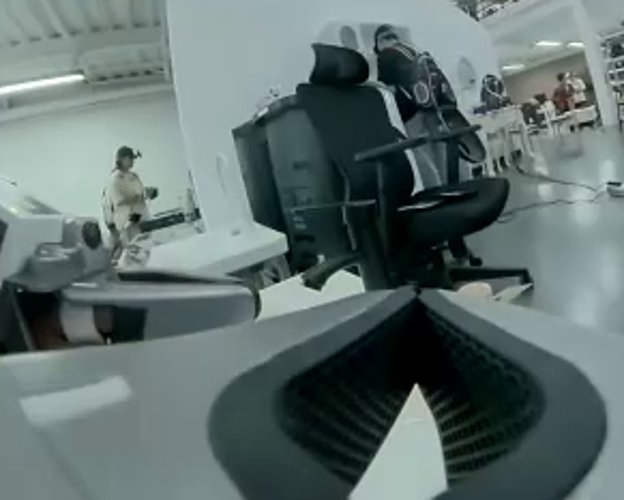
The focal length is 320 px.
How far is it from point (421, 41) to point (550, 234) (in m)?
2.580

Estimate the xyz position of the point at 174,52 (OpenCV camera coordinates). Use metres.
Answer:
(-0.799, -0.969, 1.551)

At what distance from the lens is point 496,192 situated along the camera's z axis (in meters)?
1.015

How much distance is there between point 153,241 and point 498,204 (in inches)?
74.77

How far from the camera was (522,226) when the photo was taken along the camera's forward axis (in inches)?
65.26

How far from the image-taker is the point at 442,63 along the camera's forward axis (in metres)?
2.946

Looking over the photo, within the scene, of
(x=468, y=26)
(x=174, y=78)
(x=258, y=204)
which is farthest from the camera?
(x=468, y=26)

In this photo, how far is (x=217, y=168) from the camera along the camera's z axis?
1700mm

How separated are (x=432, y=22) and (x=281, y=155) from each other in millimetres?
2788

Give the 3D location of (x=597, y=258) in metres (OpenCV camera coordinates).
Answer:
(1.138, 0.126, 1.043)

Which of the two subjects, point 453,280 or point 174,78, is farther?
point 174,78

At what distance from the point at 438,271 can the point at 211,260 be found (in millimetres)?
794

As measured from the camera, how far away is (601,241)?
1121 mm

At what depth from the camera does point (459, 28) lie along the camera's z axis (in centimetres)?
304.4

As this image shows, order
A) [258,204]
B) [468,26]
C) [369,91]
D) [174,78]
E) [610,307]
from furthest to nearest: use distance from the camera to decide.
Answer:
[468,26], [258,204], [174,78], [369,91], [610,307]

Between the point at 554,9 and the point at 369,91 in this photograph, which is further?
the point at 554,9

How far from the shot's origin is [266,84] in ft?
7.355

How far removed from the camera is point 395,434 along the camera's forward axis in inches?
11.53

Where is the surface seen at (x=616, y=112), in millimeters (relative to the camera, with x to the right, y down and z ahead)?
(4410, -1726, 3073)

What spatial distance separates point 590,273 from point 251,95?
2.293 m

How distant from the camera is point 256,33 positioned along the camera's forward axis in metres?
2.146

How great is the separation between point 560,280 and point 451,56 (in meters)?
3.095

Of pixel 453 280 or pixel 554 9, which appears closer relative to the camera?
pixel 453 280
